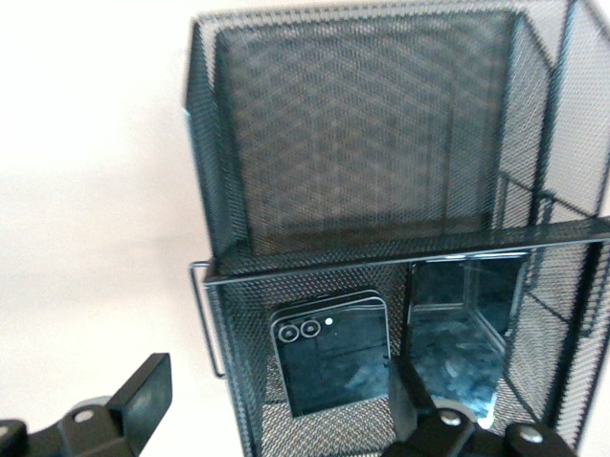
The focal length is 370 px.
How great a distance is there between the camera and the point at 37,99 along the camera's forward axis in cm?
29.7

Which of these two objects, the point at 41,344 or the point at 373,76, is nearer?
the point at 373,76

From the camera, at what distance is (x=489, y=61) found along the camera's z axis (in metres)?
0.306

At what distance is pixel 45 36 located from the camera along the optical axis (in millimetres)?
281

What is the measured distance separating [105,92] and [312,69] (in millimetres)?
168

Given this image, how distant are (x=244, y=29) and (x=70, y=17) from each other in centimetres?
13.0

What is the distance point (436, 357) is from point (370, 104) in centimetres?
20.5

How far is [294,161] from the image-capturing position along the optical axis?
0.327m

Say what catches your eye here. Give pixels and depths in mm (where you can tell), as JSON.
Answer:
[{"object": "long black slab phone", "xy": [460, 334], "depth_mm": 239}, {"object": "black flip phone", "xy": [328, 354], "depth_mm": 232}, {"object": "black mesh basket", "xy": [382, 262]}]

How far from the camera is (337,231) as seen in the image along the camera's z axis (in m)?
0.355

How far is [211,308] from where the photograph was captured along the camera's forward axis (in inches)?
8.32

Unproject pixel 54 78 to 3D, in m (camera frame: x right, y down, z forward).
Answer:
(-0.199, -0.119, 0.292)

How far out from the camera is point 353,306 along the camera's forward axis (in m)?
0.223

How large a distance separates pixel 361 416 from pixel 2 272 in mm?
359

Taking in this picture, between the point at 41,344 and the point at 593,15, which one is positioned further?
the point at 41,344

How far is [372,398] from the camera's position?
0.254 metres

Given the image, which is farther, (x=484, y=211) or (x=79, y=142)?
(x=484, y=211)

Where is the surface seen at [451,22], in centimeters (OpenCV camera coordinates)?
(11.7, -16.6, 29.4)
